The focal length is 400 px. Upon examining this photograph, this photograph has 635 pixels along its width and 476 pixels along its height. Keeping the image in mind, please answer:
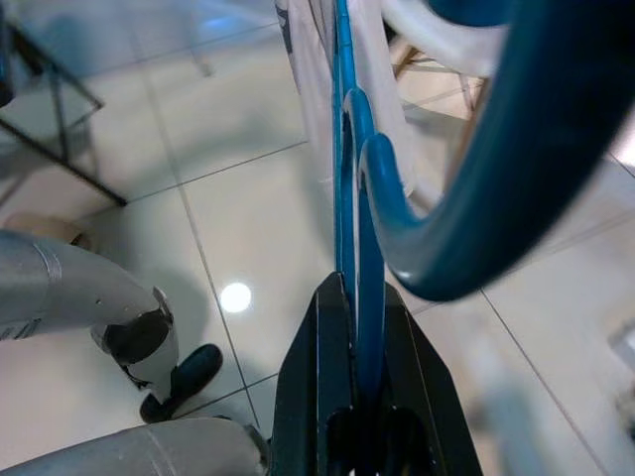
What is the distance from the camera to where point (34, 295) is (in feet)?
1.083

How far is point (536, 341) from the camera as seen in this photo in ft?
2.669

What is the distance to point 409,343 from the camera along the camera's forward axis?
78 millimetres

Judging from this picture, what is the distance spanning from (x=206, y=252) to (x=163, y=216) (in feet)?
0.533

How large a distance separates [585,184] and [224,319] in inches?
34.37

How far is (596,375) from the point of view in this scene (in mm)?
775

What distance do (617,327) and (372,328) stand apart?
0.984 m

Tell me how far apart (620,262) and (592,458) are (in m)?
0.424

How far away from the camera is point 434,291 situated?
61 mm

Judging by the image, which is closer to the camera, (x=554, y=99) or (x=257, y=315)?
(x=554, y=99)

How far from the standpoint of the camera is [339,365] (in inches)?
2.70

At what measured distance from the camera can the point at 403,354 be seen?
75 millimetres

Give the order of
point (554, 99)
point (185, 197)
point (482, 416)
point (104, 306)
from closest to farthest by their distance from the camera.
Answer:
point (554, 99) → point (104, 306) → point (482, 416) → point (185, 197)

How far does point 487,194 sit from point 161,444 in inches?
13.58

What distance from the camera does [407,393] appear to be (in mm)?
66

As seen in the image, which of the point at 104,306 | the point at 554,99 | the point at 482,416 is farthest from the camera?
the point at 482,416

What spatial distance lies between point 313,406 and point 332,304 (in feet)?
0.070

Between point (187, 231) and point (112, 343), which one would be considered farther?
point (187, 231)

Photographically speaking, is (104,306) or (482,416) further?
(482,416)

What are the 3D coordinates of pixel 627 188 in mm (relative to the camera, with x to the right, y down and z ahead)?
(765, -107, 979)

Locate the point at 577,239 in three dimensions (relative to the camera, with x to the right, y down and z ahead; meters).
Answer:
(0.604, 0.016, 0.919)

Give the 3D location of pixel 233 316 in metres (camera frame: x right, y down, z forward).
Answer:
(-0.182, 0.185, 0.879)

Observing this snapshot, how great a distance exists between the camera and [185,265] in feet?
3.093
